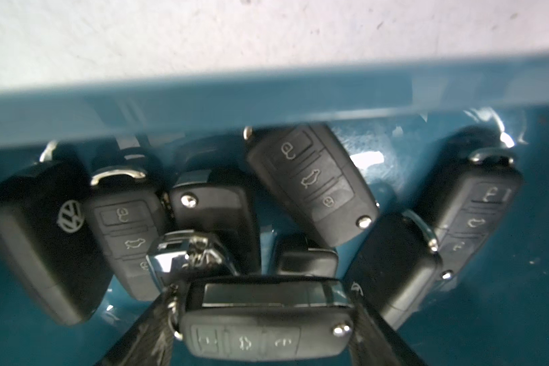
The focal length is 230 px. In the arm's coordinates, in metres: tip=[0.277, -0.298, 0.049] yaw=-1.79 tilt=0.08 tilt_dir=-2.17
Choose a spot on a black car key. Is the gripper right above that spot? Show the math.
Black car key: at (300, 161)
Going straight down, the gripper lands at: (252, 299)
Offset right in the image ≈ 0.017 m
Offset up in the image ≈ 0.055 m
Image right, in the arm's axes = (cos(yaw), sin(yaw)) = (cos(-1.79), sin(-1.79)) = (-0.217, -0.976)
Image up, in the arm's axes = (-sin(yaw), cos(yaw)) = (0.976, -0.217)
Move = offset right · image right + offset up · image up = 0.017 · (-0.217, -0.976) + 0.055 · (0.976, -0.217) = (0.050, -0.029) m
Target = tip + move = (0.277, -0.298) + (0.050, -0.029) = (0.327, -0.327) m
Length of the move = √(0.050² + (-0.029)²) = 0.058 m
Lined up (within 0.02 m)? 0.058 ≥ 0.02, so no
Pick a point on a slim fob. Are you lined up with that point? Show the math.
Slim fob: at (31, 216)
Going straight down, the gripper lands at: (252, 299)
Offset right in the image ≈ -0.071 m
Offset up in the image ≈ 0.045 m
Image right, in the arm's axes = (cos(yaw), sin(yaw)) = (cos(-1.79), sin(-1.79)) = (-0.217, -0.976)
Image up, in the arm's axes = (-sin(yaw), cos(yaw)) = (0.976, -0.217)
Move = offset right · image right + offset up · image up = -0.071 · (-0.217, -0.976) + 0.045 · (0.976, -0.217) = (0.059, 0.060) m
Target = tip + move = (0.277, -0.298) + (0.059, 0.060) = (0.336, -0.238) m
Length of the move = √(0.059² + 0.060²) = 0.084 m
Lined up (within 0.02 m)? 0.084 ≥ 0.02, so no
